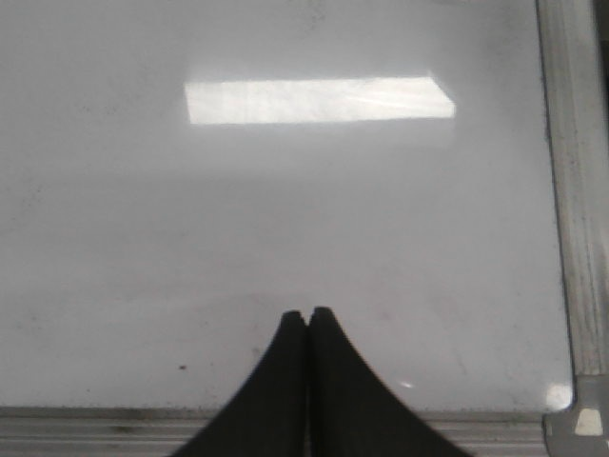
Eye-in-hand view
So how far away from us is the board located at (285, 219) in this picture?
15.5 cm.
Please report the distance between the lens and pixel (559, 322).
15.0 cm.
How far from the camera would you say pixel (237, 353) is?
14.7 cm.
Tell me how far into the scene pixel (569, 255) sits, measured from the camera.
15.3 cm.
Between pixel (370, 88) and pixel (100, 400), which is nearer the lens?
Pixel (100, 400).
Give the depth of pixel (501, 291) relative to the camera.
15.2 cm.
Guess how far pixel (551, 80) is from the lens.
16.3 cm.
